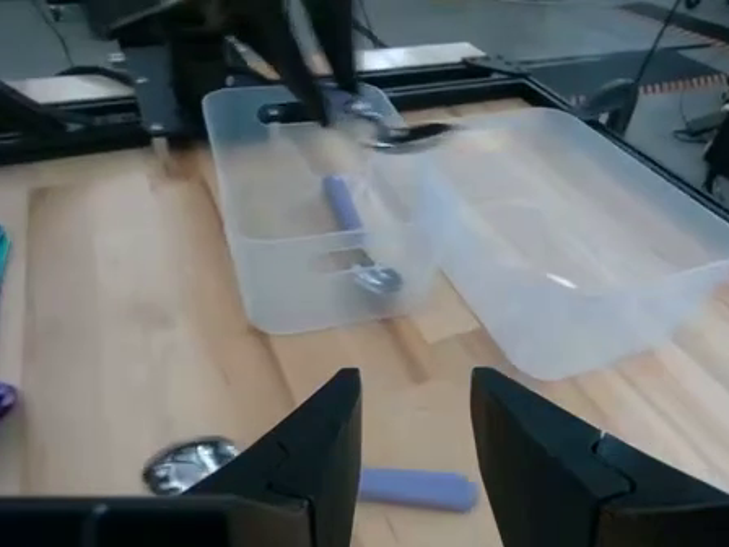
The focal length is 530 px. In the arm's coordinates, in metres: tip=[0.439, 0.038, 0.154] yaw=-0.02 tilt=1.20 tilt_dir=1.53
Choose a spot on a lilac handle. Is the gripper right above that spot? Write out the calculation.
Lilac handle: pixel (430, 489)
Spot straight below the gripper: below the image
Offset right in the image ≈ 0.027 m
Offset up in the image ≈ 0.065 m
Image right, in the arm's axes = (cos(yaw), sin(yaw)) = (cos(-0.02), sin(-0.02)) = (1.000, -0.020)
Image up, in the arm's axes = (-sin(yaw), cos(yaw)) = (0.020, 1.000)
Move = offset right · image right + offset up · image up = 0.027 · (1.000, -0.020) + 0.065 · (0.020, 1.000) = (0.028, 0.064) m
Target = tip + move = (0.439, 0.038) + (0.028, 0.064) = (0.467, 0.102) m
Distance to move = √(0.028² + 0.064²) = 0.070 m
Lined up (within 0.02 m)? 0.070 ≥ 0.02, so no
